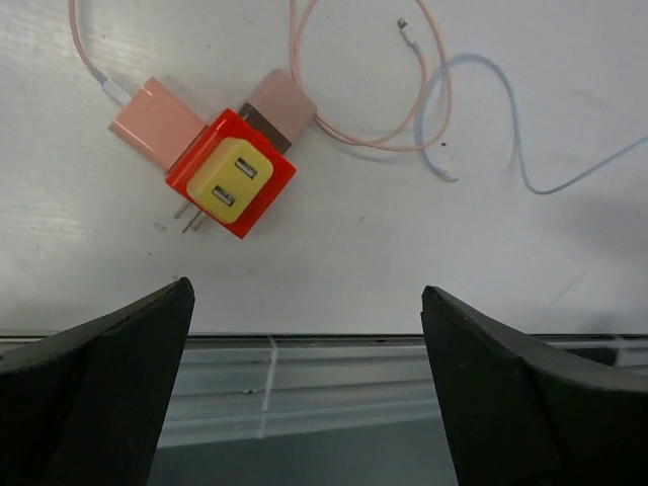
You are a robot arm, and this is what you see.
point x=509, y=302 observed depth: 44.8 centimeters.
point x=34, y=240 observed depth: 26.1 centimeters.
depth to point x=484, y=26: 34.7 centimeters.
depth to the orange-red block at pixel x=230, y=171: 19.6 centimeters.
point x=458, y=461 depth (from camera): 10.9 centimeters.
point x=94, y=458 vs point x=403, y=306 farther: Point x=403, y=306.
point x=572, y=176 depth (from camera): 43.6 centimeters.
